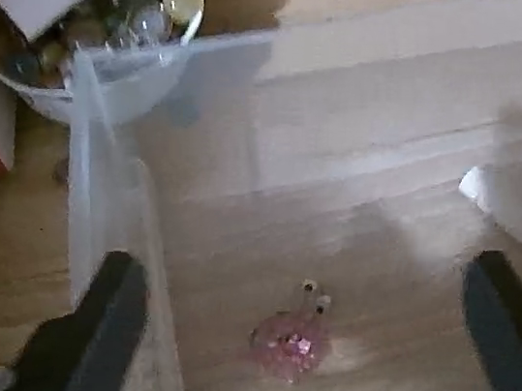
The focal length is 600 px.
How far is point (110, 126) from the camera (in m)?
0.231
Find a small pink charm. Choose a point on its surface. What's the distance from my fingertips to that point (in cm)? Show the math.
Where the fingertips would meet: at (304, 266), depth ≈ 13.1 cm
Small pink charm: at (288, 343), depth ≈ 21.2 cm
Forward = object depth − fingertip depth = 21.2 − 13.1 = 8.1 cm
Right of the fingertips ≈ -0.6 cm
Down from the fingertips ≈ 5.2 cm
Distance = √(forward² + right² + down²) = √(8.1² + (-0.6)² + 5.2²) = 9.6 cm
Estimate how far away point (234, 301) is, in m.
0.226
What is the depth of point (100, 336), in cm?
8.5
